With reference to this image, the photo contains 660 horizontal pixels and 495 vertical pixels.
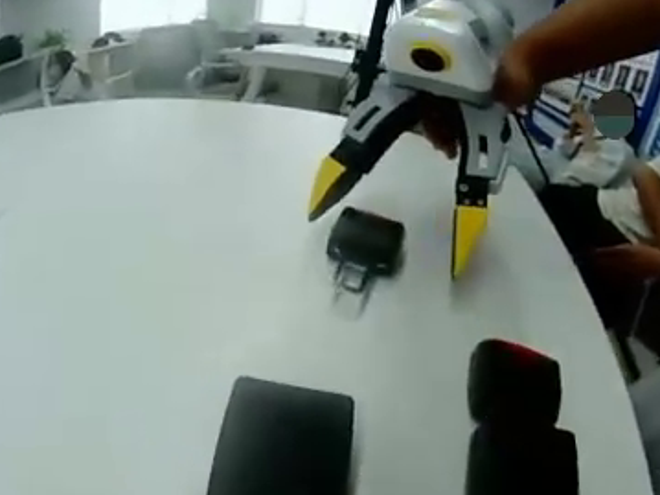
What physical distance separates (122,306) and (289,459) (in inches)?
5.91

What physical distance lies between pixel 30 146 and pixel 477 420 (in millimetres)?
677

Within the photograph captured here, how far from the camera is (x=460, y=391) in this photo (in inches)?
7.82

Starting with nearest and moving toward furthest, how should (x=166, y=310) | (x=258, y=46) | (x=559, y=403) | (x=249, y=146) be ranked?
(x=559, y=403), (x=166, y=310), (x=249, y=146), (x=258, y=46)

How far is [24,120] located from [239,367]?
2.778 ft

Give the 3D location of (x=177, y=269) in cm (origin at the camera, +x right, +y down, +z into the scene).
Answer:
(-10.3, 1.2, 24.9)

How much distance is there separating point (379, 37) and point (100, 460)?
874mm

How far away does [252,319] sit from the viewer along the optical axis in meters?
0.220

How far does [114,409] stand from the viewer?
0.501ft

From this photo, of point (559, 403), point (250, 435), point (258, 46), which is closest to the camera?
point (250, 435)

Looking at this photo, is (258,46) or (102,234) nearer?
(102,234)

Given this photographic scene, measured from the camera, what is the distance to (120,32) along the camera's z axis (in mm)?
3728

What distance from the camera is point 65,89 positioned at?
2532 millimetres

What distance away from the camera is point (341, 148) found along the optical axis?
11.13 inches

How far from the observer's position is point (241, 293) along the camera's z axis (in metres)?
0.238

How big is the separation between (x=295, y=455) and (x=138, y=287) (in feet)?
0.526

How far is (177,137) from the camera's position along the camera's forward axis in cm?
49.4

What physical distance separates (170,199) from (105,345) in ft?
0.587

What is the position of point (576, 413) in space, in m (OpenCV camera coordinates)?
(0.162, 0.094, 0.197)

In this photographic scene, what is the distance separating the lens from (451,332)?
239 mm

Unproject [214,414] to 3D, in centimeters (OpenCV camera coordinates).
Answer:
(-5.4, 7.6, 16.2)

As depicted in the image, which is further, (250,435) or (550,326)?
(550,326)

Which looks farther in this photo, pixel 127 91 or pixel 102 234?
pixel 127 91
